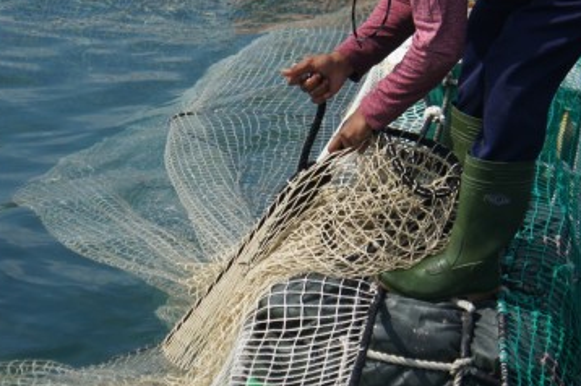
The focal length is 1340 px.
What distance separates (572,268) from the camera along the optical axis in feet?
13.4

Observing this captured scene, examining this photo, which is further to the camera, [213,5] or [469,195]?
[213,5]

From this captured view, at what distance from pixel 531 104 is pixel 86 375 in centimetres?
155

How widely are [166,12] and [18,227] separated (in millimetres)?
3124

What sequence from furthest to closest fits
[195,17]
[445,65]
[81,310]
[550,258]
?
1. [195,17]
2. [81,310]
3. [550,258]
4. [445,65]

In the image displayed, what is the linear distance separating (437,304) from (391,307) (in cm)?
13

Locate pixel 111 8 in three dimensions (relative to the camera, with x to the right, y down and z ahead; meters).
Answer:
(-1.12, -1.15, 8.27)

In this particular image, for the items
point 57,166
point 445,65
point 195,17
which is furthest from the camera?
point 195,17

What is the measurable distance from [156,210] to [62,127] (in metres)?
1.31

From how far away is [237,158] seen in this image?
18.5ft

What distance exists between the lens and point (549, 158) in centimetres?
471

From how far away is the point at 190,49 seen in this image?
7.67 metres

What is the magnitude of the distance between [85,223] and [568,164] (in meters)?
1.84

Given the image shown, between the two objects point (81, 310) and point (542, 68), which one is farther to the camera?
point (81, 310)

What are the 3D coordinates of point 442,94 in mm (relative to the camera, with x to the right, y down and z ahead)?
(560, -365, 5018)

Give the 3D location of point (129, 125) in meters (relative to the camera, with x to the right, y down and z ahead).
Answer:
(-0.78, -0.33, 6.45)

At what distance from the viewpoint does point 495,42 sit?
11.7ft

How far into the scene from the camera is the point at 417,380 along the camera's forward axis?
11.4ft

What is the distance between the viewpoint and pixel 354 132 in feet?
11.6

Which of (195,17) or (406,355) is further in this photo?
(195,17)

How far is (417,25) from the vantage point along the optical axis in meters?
3.30

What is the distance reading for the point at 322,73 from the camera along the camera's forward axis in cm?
371

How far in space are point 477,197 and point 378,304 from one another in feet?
1.25
